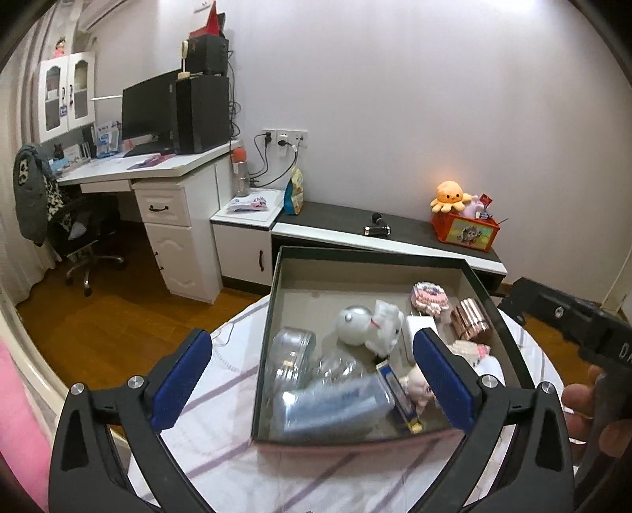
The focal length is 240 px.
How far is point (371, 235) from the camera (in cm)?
105.2
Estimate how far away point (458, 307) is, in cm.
26.9
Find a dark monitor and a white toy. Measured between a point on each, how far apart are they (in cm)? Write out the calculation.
Dark monitor: at (145, 100), depth: about 92.1 cm
White toy: at (378, 330), depth: about 21.4 cm
Difference in the image plane: about 138.9 cm
Depth difference = 92.1 - 21.4 = 70.7 cm
Total distance = sqrt(difference in the image plane^2 + depth difference^2) = sqrt(138.9^2 + 70.7^2) = 155.9 cm
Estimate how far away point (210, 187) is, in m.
1.00
